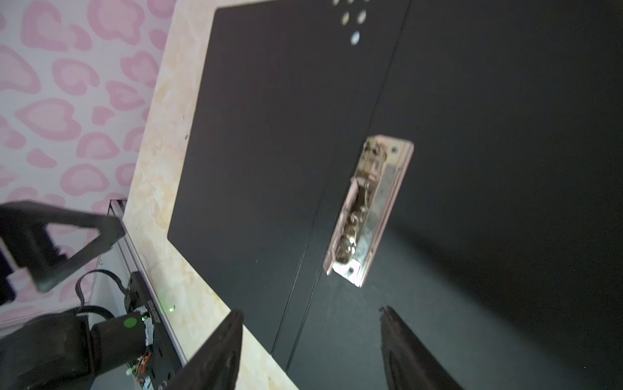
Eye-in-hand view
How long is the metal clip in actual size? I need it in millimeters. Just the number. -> 101
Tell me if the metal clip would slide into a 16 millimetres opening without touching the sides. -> no
